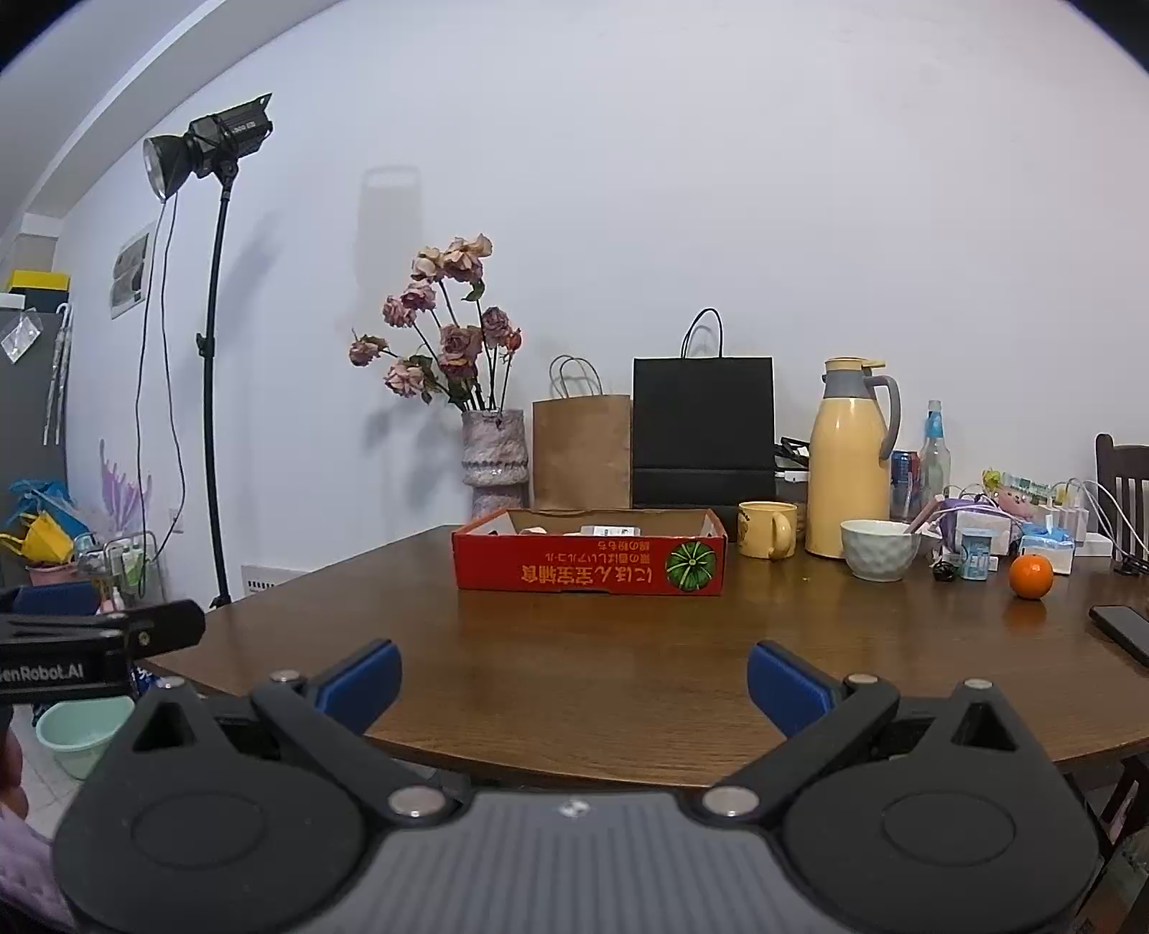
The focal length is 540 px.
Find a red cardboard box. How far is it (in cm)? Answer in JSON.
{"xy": [589, 561], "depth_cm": 62.1}
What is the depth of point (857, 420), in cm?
72.2
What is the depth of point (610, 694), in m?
0.383
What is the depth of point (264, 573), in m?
1.382
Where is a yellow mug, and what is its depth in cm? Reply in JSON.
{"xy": [769, 529], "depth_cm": 77.1}
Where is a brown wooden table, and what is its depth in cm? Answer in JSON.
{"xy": [611, 683], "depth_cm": 40.0}
